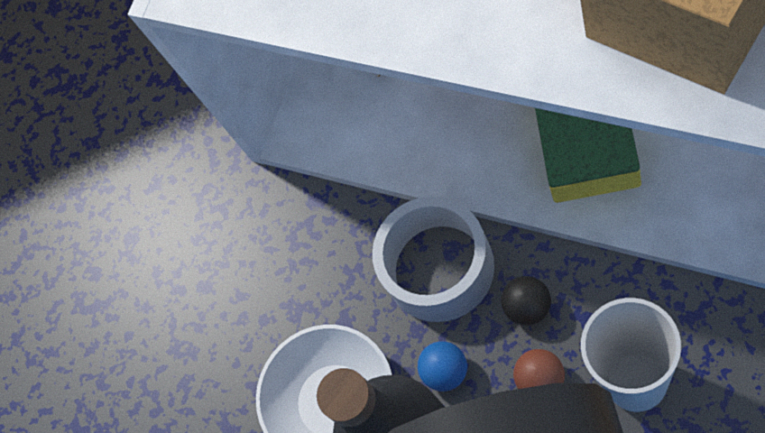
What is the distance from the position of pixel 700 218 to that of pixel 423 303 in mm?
232

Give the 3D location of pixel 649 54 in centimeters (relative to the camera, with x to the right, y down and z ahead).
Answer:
(16.2, -9.8, 70.9)

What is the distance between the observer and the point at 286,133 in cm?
105.5

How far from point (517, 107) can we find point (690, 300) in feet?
0.73

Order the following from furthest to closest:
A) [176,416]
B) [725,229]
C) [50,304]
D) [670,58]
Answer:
[50,304], [176,416], [725,229], [670,58]

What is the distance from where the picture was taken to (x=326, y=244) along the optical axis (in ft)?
3.35

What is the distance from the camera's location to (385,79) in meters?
1.05

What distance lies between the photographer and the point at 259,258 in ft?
3.38

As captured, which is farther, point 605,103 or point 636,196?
point 636,196

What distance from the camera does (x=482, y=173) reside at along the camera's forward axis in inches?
39.23

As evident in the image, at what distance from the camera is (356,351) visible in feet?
3.16

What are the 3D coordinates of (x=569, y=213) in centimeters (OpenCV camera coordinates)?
(15.4, -0.3, 96.5)

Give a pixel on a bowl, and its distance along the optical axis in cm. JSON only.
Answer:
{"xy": [304, 373], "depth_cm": 97.5}

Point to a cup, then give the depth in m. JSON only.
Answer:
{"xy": [631, 352], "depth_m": 0.915}

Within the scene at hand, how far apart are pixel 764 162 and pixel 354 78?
1.187 feet

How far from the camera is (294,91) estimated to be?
1.07 m

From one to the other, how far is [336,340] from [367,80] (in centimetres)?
24.3

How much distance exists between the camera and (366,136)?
1.03 meters
